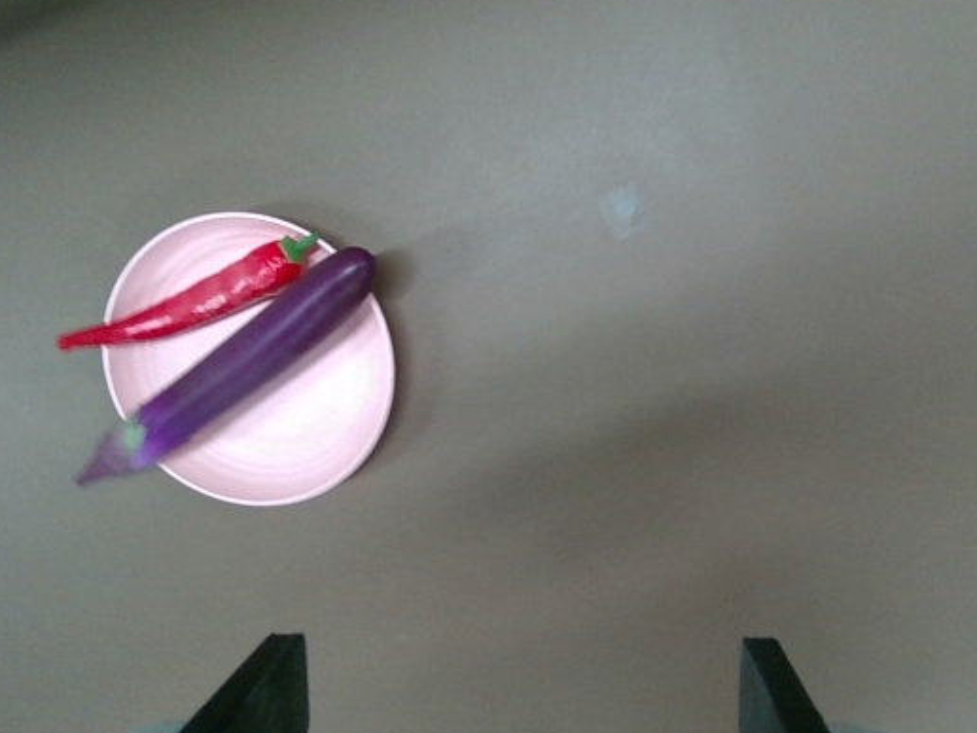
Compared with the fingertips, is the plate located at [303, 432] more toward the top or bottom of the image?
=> top
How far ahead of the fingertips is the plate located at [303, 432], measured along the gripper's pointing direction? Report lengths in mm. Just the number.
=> 352
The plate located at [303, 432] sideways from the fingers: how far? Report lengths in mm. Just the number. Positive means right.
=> -181
